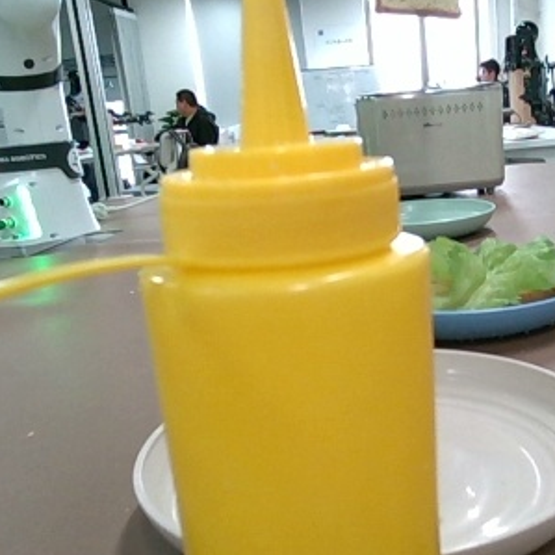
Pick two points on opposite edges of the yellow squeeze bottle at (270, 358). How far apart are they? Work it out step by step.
Physical size ≈ 4.3 cm
Edges: (156, 363), (432, 352)
Size in the image = √((432 − 156)² + (363 − 352)²) = 276 px
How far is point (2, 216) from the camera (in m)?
1.023
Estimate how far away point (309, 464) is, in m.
0.104
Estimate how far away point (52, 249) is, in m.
1.032
